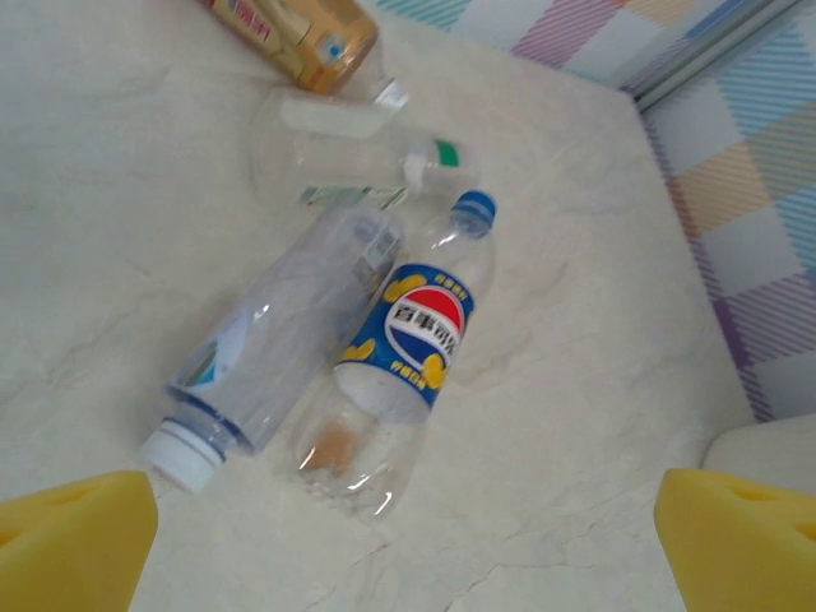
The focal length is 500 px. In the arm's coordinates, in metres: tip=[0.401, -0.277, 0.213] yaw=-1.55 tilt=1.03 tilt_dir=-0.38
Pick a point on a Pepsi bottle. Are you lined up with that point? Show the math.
Pepsi bottle: pixel (361, 432)
Where the gripper would land if it went straight down: (191, 530)
Error right in the image ≈ 0.087 m
Error up in the image ≈ 0.054 m
Image right, in the arm's axes = (cos(yaw), sin(yaw)) = (cos(-1.55), sin(-1.55)) = (0.021, -1.000)
Image up, in the arm's axes = (-sin(yaw), cos(yaw)) = (1.000, 0.021)
Move = error right * image right + error up * image up = 0.087 * (0.021, -1.000) + 0.054 * (1.000, 0.021) = (0.056, -0.086) m
Target = tip + move = (0.401, -0.277) + (0.056, -0.086) = (0.457, -0.363) m
Length of the move = sqrt(0.056^2 + (-0.086)^2) = 0.103 m
Lined up (within 0.02 m)? 0.103 >= 0.02, so no
